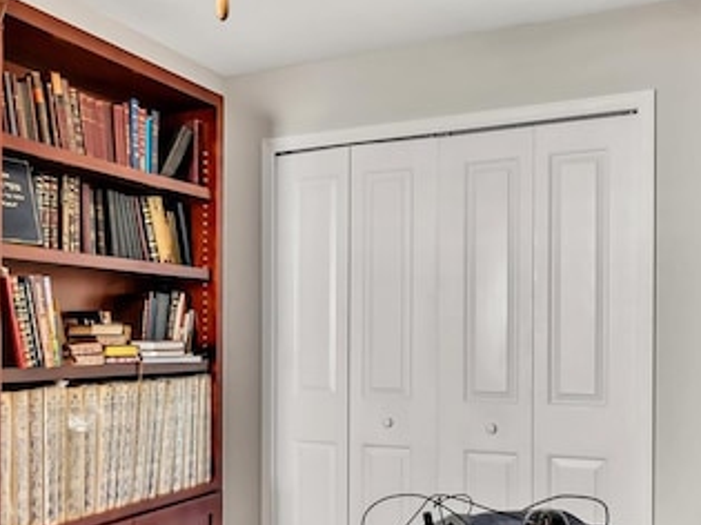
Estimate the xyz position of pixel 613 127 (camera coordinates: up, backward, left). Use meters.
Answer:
(0.46, -2.50, -0.89)

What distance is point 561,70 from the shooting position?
2.61 meters

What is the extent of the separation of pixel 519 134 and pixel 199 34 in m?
1.24

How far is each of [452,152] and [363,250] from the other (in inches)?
20.2

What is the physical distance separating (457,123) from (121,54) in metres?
1.15

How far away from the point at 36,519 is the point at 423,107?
1846mm

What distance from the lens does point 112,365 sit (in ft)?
7.93

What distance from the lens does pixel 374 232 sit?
2.94m

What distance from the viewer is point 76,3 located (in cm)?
262

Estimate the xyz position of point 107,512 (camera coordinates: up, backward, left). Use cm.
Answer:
(-74, -232, 71)

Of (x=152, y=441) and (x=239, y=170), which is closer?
(x=152, y=441)

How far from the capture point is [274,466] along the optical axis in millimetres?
3143

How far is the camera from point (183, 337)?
2749mm

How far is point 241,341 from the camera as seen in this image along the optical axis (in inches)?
127

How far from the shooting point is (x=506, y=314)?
265 cm

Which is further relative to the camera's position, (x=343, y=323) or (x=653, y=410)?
(x=343, y=323)

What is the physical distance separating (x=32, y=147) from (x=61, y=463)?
0.88 meters

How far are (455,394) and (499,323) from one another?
311 millimetres

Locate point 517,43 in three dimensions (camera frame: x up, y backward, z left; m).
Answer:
(0.79, -2.69, -0.60)

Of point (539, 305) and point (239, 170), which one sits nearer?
point (539, 305)

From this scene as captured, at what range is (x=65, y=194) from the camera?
240cm
